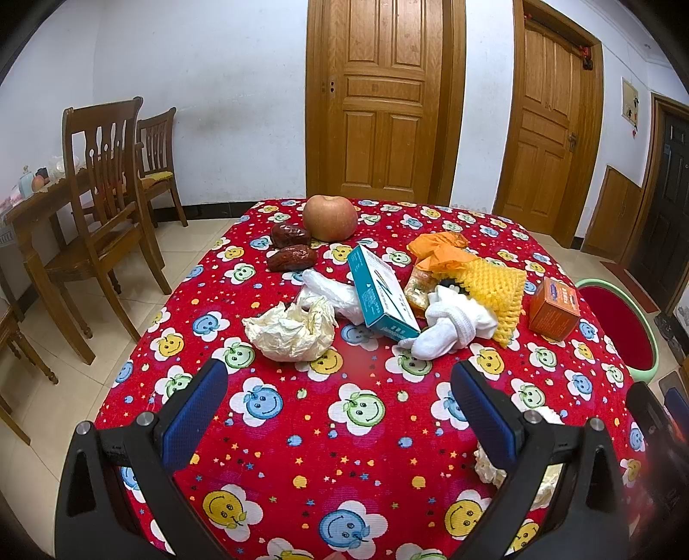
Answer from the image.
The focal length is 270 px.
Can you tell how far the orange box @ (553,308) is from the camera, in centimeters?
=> 20.1 centimeters, roughly.
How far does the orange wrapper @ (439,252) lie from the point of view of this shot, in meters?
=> 0.227 meters or so.
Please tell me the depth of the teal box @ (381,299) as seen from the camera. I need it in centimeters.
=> Looks like 19.8 centimeters.
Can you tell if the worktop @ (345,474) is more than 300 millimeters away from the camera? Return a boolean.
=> false
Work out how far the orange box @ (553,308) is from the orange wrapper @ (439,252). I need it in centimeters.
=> approx 13.6 centimeters
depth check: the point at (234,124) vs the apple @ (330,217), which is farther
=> I'd go with the point at (234,124).
